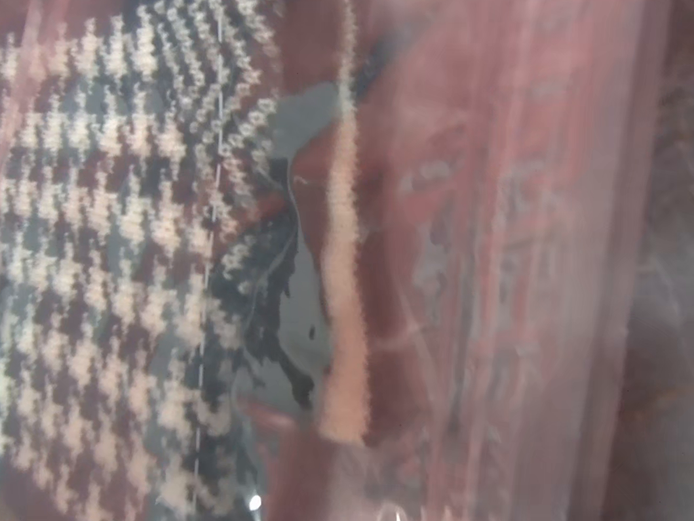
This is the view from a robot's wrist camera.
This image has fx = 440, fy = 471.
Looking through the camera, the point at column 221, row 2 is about 13.4 cm away.
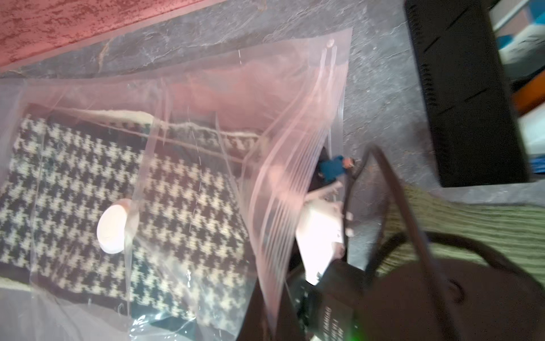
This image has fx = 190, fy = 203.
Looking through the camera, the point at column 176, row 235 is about 21.7 cm away.
